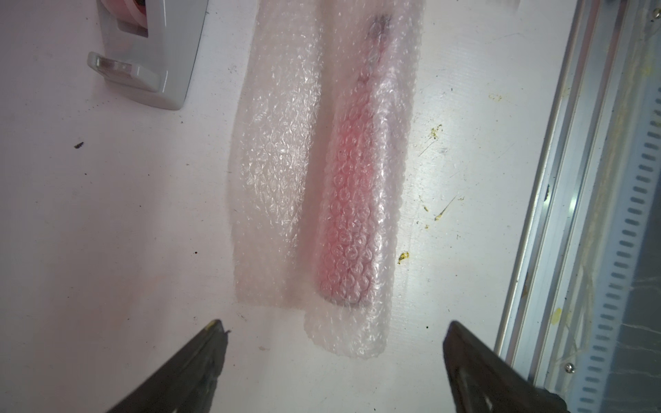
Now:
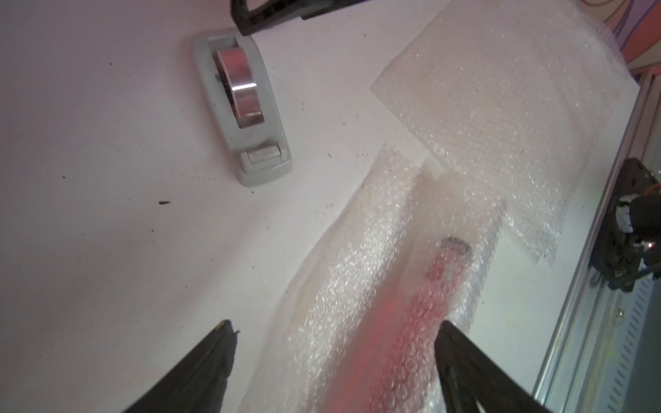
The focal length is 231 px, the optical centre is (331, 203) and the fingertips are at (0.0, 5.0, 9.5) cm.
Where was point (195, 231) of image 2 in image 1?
[119, 157]
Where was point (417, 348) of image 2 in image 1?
[355, 162]
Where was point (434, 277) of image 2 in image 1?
[357, 79]
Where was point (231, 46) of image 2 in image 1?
out of view
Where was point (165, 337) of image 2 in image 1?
[146, 250]
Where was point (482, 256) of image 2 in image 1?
[402, 28]
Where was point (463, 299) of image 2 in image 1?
[391, 89]
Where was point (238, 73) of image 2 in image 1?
out of view
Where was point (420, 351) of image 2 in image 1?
[358, 164]
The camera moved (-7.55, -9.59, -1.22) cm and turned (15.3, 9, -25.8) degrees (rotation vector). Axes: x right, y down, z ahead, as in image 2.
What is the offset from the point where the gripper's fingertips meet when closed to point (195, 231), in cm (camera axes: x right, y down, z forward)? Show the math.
Match in image 1: (119, 157)
Lens distortion: small
With the camera's turn undone = (119, 157) rotated by (-15.3, -9, 25.8) degrees = (96, 112)
Disparity in y = 112 − 231 = -119 px
Pixels from centre = 112 − 203 = -91 px
Depth = (focal length × move down − pixels from centre × move ahead) / disparity = (231 × (-9.59) − (-91) × (-1.22)) / (-119) = (-2215.29 − 111.02) / (-119) = -2326.31 / (-119) = 19.5 cm
Right of the camera = (x − centre x) × depth / focal length = (195 − 331) × 19.5 / 231 = -11.5 cm
Down from the camera = (y − centre y) × depth / focal length = (231 − 203) × 19.5 / 231 = 2.4 cm
From the fingertips = (right, down, depth) − fingertips = (-11.5, 2.4, 19.5) − (0.0, 5.0, 9.5) = (-11.5, -2.6, 10.0) cm
Between the fingers? no
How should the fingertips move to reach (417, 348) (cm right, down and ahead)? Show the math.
Match in image 1: (355, 162)
Lens distortion: small, but non-square pixels can throw off triangulation
Depth by eye ≈ 18.9 cm
Right of the camera ≈ 7.1 cm
Down from the camera ≈ 11.1 cm
From the fingertips = (right, down, depth) − fingertips = (7.1, 11.1, 18.9) − (0.0, 5.0, 9.5) = (7.1, 6.1, 9.4) cm
Between the fingers? no
